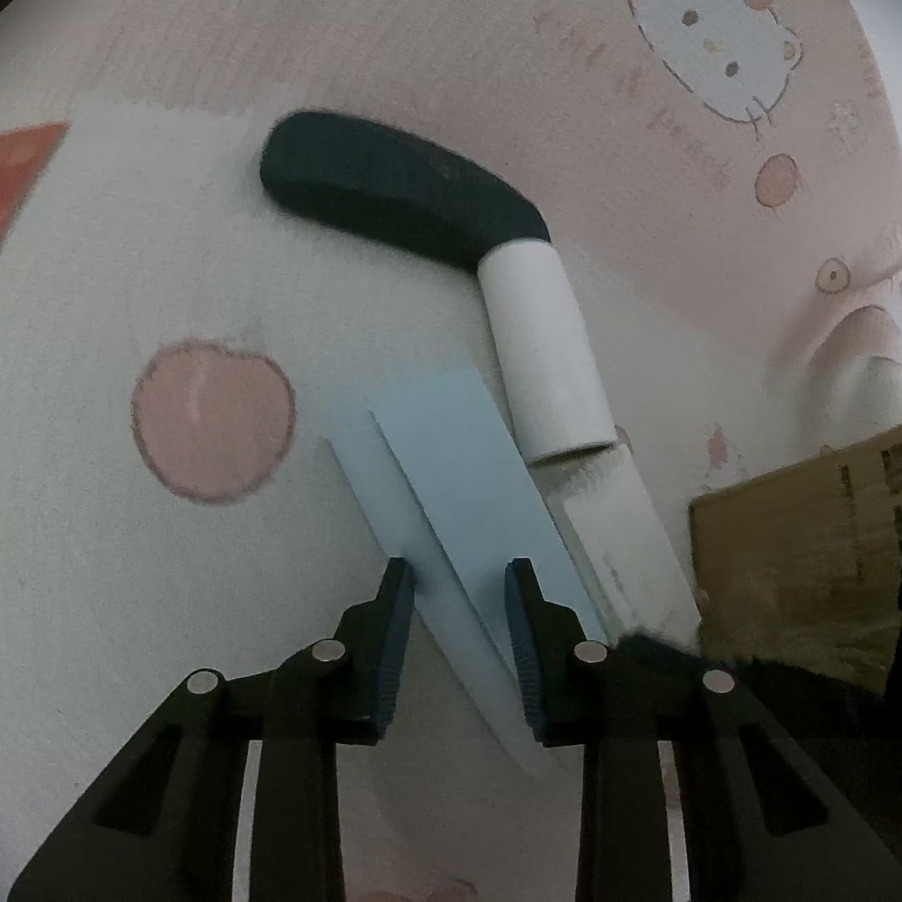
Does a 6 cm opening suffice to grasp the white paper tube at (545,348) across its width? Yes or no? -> Yes.
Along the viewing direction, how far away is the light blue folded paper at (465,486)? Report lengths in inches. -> 5.0
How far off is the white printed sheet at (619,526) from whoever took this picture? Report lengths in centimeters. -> 20.6
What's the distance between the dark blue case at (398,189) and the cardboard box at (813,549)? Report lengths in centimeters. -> 29.1
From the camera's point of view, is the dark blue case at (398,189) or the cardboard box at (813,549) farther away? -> cardboard box
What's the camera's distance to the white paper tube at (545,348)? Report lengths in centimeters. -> 17.0
